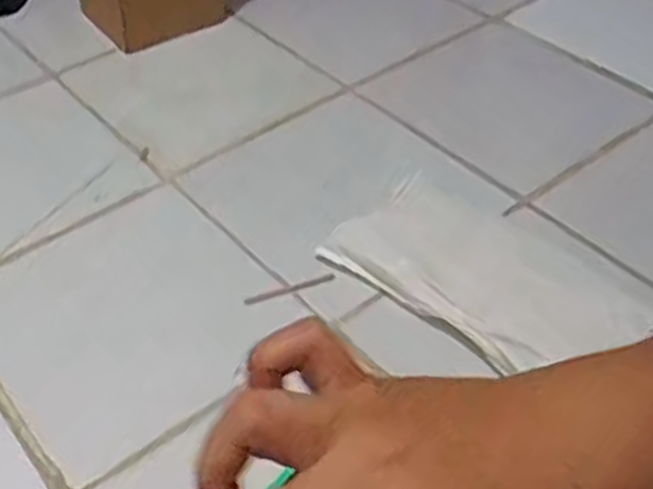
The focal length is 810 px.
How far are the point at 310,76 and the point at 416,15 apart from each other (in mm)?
376

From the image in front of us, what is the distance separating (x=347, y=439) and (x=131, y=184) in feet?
2.69

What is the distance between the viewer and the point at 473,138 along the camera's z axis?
1268 millimetres

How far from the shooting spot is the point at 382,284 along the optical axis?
2.853 ft

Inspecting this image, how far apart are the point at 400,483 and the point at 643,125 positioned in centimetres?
103.4

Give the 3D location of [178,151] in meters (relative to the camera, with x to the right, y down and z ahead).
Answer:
(-0.222, -0.141, 1.198)

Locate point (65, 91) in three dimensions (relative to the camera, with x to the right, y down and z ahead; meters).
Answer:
(-0.383, -0.225, 1.154)

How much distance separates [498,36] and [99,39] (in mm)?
628

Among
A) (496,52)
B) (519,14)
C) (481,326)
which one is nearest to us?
(481,326)

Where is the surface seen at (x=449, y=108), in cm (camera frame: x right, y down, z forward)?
(18.5, -20.7, 124.8)

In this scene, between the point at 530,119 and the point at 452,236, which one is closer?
the point at 452,236

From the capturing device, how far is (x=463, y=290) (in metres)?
0.83

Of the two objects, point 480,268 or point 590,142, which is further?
point 590,142

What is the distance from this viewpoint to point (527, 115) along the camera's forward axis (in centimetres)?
121.9

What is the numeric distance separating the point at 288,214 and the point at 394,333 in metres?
0.22

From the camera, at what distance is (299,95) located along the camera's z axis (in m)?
1.17

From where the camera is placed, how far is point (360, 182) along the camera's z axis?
0.95 meters

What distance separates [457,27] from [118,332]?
0.84 metres

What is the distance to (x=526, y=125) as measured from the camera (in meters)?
1.23

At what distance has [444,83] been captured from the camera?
122.9cm

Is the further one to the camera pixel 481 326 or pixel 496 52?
pixel 496 52

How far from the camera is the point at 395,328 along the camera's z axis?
0.86 meters

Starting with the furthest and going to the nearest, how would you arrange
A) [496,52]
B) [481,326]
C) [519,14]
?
[519,14] → [496,52] → [481,326]
